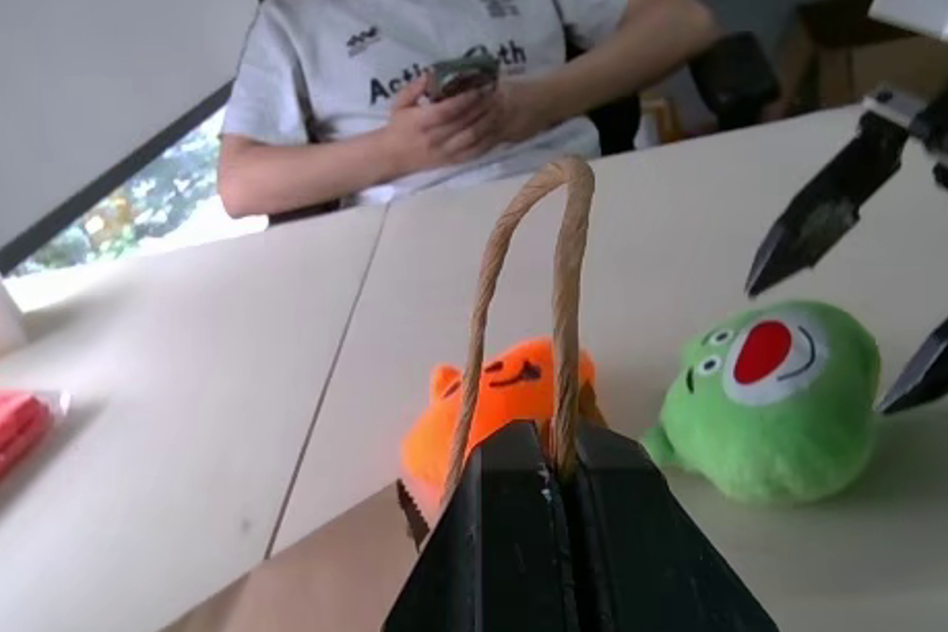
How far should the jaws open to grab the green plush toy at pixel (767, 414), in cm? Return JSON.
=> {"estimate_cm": 7.6}
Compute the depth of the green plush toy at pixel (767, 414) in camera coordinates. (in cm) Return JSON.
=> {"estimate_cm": 29.0}
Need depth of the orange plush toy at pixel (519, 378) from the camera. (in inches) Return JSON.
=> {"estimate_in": 13.5}
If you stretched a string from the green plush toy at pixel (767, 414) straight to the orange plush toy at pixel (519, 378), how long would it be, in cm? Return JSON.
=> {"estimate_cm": 10.0}
